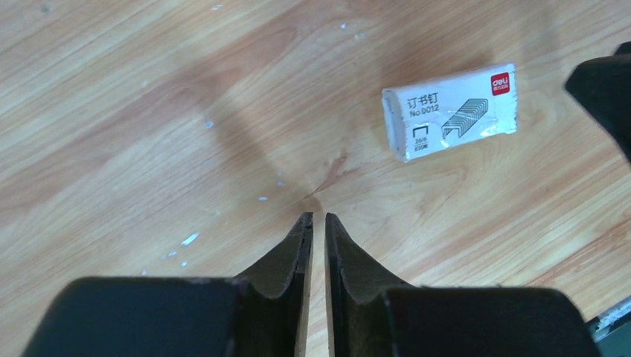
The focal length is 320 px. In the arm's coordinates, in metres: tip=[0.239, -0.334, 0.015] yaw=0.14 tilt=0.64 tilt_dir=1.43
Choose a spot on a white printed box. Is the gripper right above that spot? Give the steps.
White printed box: pixel (450, 111)
Where the gripper would land: (315, 212)
Offset right in the picture ≈ 0.054 m
Offset up in the picture ≈ 0.050 m
Picture right, in the arm's axes = (cos(yaw), sin(yaw)) = (cos(0.14), sin(0.14)) = (0.990, 0.140)
Picture up, in the arm's axes = (-sin(yaw), cos(yaw)) = (-0.140, 0.990)
Move = offset right · picture right + offset up · picture up = 0.054 · (0.990, 0.140) + 0.050 · (-0.140, 0.990) = (0.046, 0.057) m
New position = tip + move = (0.239, -0.334) + (0.046, 0.057) = (0.285, -0.277) m
Length of the move = √(0.046² + 0.057²) = 0.073 m
Lined up (within 0.02 m)? 0.073 ≥ 0.02, so no
